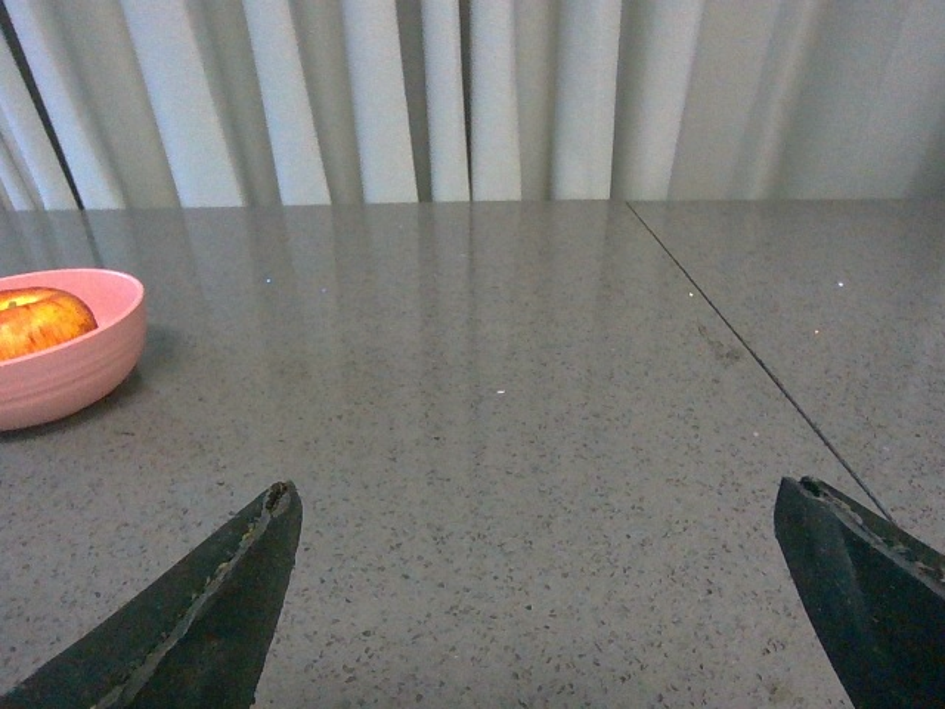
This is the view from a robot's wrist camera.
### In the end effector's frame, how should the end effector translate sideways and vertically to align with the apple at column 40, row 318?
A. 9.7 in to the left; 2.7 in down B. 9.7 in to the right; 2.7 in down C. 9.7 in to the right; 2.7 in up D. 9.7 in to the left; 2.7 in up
A

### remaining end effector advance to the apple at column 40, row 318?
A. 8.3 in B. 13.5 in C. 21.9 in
A

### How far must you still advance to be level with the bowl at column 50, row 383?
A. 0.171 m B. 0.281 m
A

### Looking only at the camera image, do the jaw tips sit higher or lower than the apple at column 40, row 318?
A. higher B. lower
B

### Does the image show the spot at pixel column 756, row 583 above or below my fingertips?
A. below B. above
A

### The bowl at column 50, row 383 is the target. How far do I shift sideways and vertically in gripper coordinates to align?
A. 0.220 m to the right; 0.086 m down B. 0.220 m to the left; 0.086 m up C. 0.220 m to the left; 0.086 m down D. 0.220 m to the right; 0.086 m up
C

